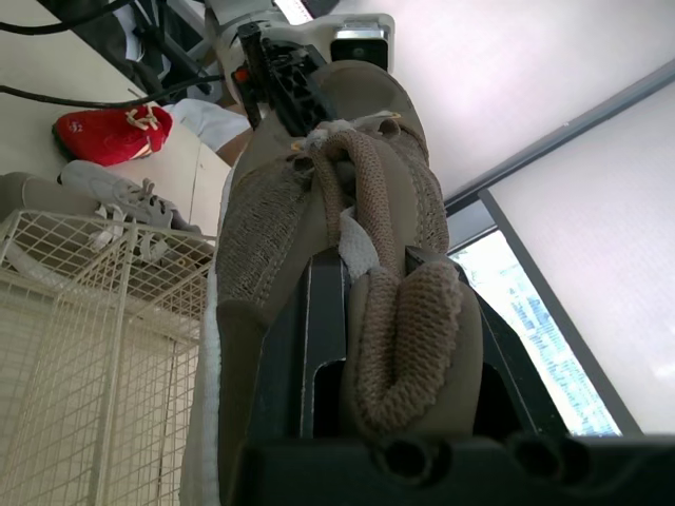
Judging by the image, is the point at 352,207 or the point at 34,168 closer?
the point at 352,207

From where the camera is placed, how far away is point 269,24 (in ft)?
0.859

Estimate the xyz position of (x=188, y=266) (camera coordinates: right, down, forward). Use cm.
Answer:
(-15.2, 1.6, 41.5)

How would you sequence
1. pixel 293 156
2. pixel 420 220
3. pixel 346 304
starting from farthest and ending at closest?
1. pixel 293 156
2. pixel 420 220
3. pixel 346 304

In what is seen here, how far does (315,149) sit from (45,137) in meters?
0.473

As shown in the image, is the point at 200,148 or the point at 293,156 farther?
the point at 200,148

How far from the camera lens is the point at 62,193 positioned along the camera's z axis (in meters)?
0.365

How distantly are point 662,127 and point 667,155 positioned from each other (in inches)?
2.76

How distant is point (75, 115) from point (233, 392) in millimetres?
485

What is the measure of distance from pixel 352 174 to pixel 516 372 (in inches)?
2.51

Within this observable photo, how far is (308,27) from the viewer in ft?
0.822

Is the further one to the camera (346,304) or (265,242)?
(265,242)

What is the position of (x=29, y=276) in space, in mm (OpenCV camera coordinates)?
(-268, 23, 350)

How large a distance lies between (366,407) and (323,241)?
0.168 feet

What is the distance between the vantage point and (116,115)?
479mm

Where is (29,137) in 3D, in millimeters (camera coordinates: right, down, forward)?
(-329, -120, 430)

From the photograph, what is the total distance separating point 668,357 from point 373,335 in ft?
3.072

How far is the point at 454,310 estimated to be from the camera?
0.208 ft

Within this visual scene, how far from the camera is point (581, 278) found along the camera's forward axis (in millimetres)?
893

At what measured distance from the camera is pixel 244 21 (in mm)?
281

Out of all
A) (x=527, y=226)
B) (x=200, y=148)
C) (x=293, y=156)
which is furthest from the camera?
(x=527, y=226)

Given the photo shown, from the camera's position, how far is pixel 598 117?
96.7 centimetres

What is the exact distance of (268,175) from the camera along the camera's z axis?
0.140 metres
